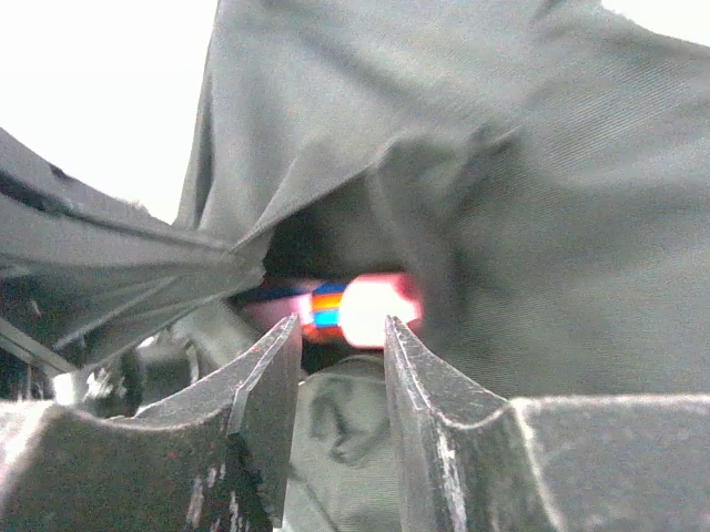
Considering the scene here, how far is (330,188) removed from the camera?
0.580ft

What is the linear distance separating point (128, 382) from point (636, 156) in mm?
405

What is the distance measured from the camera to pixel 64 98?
0.49 m

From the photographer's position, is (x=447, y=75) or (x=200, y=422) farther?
(x=447, y=75)

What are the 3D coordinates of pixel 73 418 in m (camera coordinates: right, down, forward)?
(-0.026, 0.014, 0.039)

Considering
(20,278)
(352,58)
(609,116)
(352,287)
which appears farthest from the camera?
(352,287)

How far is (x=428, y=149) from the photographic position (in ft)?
0.57

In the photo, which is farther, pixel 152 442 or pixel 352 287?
pixel 352 287

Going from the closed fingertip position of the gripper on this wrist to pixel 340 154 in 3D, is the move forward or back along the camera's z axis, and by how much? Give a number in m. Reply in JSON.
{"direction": "forward", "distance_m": 0.041}

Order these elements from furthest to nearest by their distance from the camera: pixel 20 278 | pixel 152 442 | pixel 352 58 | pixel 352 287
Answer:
pixel 352 287, pixel 352 58, pixel 20 278, pixel 152 442

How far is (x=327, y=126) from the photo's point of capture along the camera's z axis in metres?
0.20

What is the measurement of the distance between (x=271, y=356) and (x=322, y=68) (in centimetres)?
15.8

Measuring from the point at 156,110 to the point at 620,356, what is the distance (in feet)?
1.78

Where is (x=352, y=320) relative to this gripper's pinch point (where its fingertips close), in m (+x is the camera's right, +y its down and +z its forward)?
(0.002, 0.009, 0.092)

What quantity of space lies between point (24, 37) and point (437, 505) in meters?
0.58

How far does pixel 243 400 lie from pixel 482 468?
0.163ft

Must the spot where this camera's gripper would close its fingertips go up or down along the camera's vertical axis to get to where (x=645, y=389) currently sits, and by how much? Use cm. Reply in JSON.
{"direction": "down", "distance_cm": 2.9}

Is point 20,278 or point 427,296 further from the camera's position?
point 427,296

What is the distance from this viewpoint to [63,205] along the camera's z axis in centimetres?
13.3

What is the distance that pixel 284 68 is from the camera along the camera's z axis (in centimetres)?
21.8

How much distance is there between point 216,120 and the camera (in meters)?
0.23

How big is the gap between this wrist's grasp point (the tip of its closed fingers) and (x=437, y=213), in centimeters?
7.5

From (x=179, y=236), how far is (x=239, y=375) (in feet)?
0.29

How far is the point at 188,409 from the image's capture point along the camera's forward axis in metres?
0.07

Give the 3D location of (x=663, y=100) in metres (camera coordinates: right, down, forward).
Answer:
(0.113, -0.063, 0.159)

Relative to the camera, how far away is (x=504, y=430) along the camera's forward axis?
3.8 cm

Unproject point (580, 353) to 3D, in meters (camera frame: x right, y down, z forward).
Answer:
(0.097, 0.037, 0.188)
